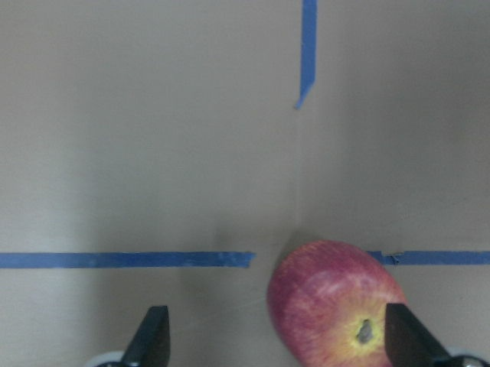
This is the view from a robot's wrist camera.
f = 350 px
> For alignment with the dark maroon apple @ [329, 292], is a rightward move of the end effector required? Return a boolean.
true
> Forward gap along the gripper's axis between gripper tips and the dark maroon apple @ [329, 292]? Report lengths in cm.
1.8 cm
